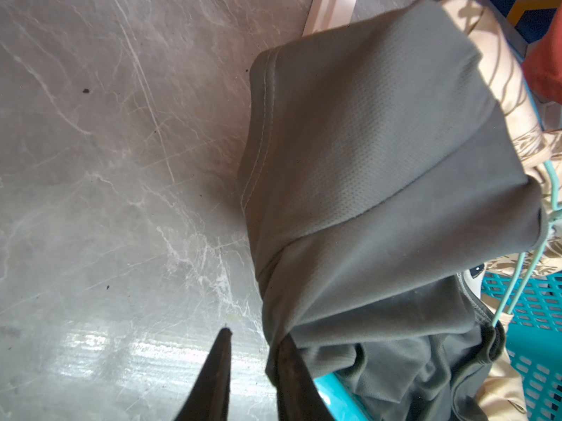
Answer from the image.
Prompt: Looking at this photo, what's the depth of the spot at pixel (53, 353)? Round it. Answer in a sentence.
Response: It's about 15 centimetres away.

Prompt: Looking at this photo, what's the depth of the spot at pixel (526, 358)? Round it. Answer in a sentence.
Response: It's about 32 centimetres away.

Prompt: Looking at this photo, what's the depth of the spot at pixel (470, 75)? Round it. Answer in a sentence.
Response: It's about 11 centimetres away.

